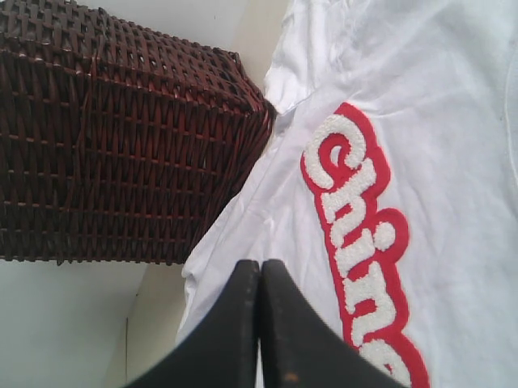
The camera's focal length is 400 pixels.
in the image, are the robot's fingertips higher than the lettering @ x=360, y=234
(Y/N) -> N
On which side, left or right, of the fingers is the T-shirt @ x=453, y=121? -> right
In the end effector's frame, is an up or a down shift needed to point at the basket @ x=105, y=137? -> down
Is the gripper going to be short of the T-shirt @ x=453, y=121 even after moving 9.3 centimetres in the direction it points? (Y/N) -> Y
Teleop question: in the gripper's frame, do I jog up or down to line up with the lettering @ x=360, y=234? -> down
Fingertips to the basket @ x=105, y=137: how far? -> 36.6 centimetres
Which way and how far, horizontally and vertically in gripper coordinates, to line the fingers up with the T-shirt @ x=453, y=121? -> 12.0 centimetres right, then 2.2 centimetres up
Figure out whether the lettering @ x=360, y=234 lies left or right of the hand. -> right
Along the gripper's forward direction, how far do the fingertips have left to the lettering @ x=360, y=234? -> 16.8 centimetres
